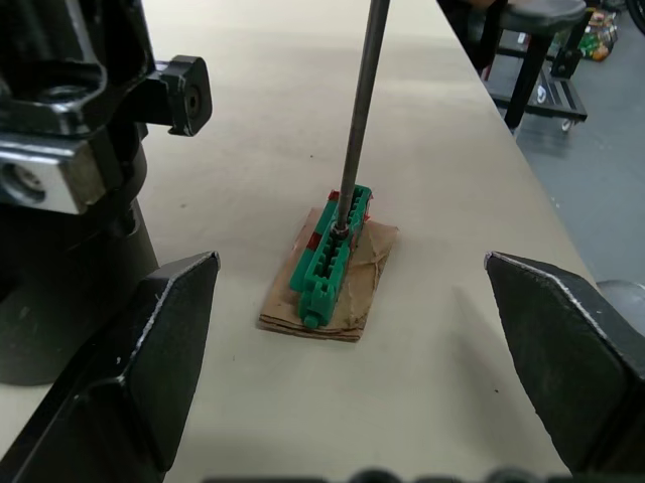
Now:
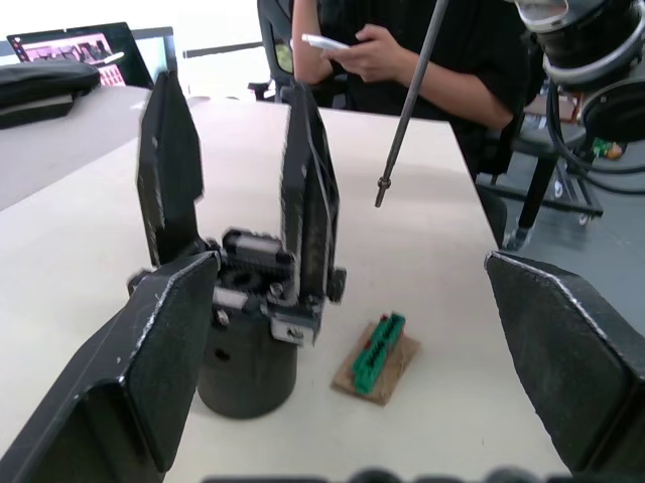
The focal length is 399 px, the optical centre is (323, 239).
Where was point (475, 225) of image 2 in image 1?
[469, 83]
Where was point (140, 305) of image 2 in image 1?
on the gripper
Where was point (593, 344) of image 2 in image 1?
on the gripper
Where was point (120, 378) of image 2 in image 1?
on the gripper
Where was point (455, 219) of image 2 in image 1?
[441, 78]
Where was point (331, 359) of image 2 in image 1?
[249, 265]
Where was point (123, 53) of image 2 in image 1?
out of view
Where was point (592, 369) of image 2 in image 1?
on the gripper
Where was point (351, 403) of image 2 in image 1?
[277, 334]
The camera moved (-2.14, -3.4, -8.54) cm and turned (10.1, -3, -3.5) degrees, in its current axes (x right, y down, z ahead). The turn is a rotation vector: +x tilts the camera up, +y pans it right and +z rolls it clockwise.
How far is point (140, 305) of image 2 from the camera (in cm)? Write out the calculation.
In image 1: it moves with the camera, so can't triangulate
Depth ≈ 6.9 cm
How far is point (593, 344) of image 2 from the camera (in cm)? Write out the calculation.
In image 1: it moves with the camera, so can't triangulate
Depth ≈ 6.4 cm
